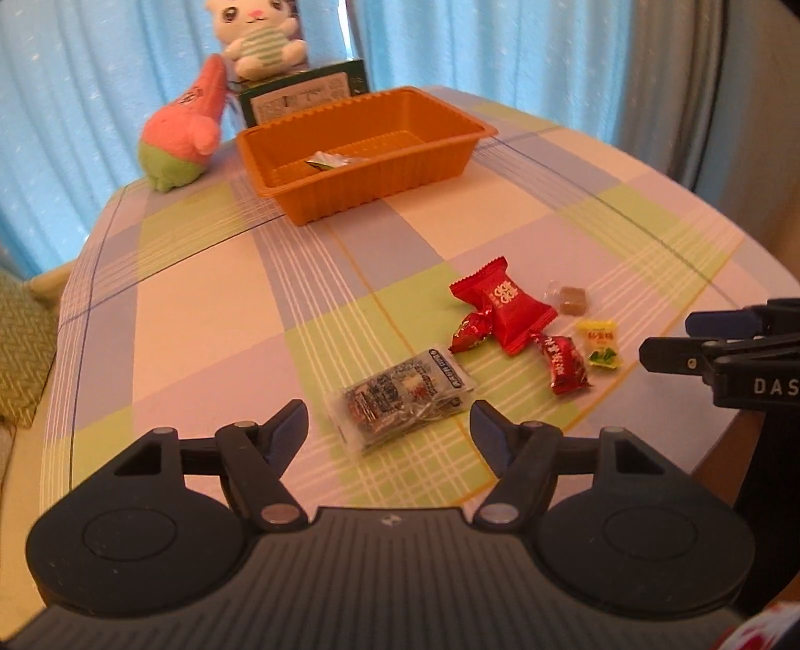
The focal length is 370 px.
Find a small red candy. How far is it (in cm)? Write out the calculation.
Position in the image: (470, 332)
Edge pixels: (449, 349), (489, 317)
Apparent size = √((489 - 449)² + (349 - 317)²) = 51 px
Actual size ≈ 3.6 cm
Depth = focal length · actual size / apparent size = 370 · 3.6 / 51 = 26.1 cm
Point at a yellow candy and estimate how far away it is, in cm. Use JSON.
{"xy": [600, 344], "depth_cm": 22.9}
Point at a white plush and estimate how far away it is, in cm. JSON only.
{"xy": [260, 37], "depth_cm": 41.8}
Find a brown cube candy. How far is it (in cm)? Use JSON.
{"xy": [570, 299], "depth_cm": 26.3}
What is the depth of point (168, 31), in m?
0.567
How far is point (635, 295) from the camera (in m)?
0.270
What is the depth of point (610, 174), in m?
0.415
